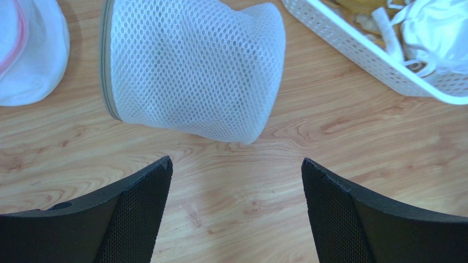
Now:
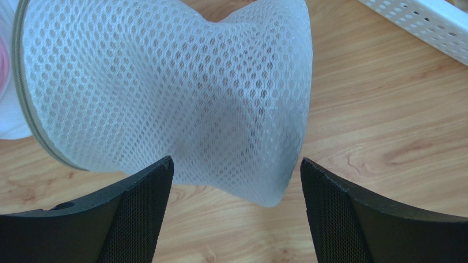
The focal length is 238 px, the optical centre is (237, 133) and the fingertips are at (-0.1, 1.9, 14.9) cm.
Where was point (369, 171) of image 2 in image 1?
[312, 139]
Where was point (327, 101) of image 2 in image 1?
[283, 88]
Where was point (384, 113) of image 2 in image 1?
[319, 98]
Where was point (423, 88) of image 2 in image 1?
[342, 83]
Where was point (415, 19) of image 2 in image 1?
[342, 42]
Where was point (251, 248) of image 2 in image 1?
[227, 202]
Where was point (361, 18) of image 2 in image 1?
[303, 34]
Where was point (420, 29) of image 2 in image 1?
[345, 49]
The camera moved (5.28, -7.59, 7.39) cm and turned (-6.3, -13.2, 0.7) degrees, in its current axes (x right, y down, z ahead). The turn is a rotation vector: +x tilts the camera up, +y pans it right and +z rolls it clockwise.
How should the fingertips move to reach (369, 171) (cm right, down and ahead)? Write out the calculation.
In image 1: (312, 139)
Lens distortion: small
With the camera's turn undone = (312, 139) rotated by (6.3, 13.2, -0.7) degrees = (379, 110)
Shift in y = 110 − 171 = -61 px
Pixels from centre = 110 − 133 = -23 px
Depth = (focal length × move down − pixels from centre × move ahead) ÷ shift = (238 × (-7.59) − (-23) × 7.39) ÷ (-61) = (-1806.42 − (-169.97)) ÷ (-61) = -1636.45 ÷ (-61) = 26.8 cm
Right of the camera ≈ 15.0 cm
Down from the camera ≈ 4.4 cm
Offset = (right, down, depth) − fingertips = (15.0, 4.4, 26.8) − (-0.1, 1.9, 14.9) = (15.1, 2.5, 11.9) cm
If I closed now, would that point be between the fingertips? no
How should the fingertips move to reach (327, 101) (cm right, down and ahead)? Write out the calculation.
In image 1: (283, 88)
Lens distortion: small
With the camera's turn undone = (283, 88) rotated by (6.3, 13.2, -0.7) degrees = (345, 54)
Shift in y = 54 − 101 = -47 px
Pixels from centre = 54 − 133 = -79 px
Depth = (focal length × move down − pixels from centre × move ahead) ÷ shift = (238 × (-7.59) − (-79) × 7.39) ÷ (-47) = (-1806.42 − (-583.81)) ÷ (-47) = -1222.61 ÷ (-47) = 26.0 cm
Right of the camera = (x − centre x) × depth ÷ focal length = (327 − 237) × 26.0 ÷ 238 = 9.8 cm
Down from the camera = (y − centre y) × depth ÷ focal length = (101 − 133) × 26.0 ÷ 238 = -3.5 cm
Offset = (right, down, depth) − fingertips = (9.8, -3.5, 26.0) − (-0.1, 1.9, 14.9) = (9.9, -5.4, 11.1) cm
If I closed now, would that point be between the fingertips? no
